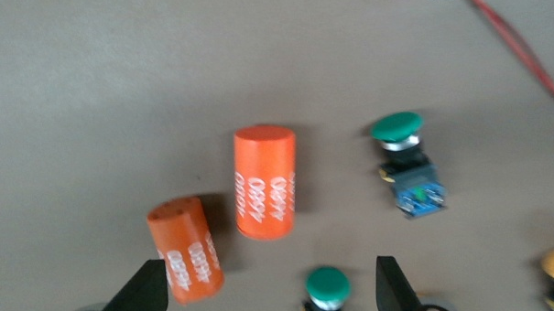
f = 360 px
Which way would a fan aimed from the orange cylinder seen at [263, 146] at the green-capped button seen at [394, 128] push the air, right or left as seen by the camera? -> Right.
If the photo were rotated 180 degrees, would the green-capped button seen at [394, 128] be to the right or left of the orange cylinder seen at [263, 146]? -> Left.
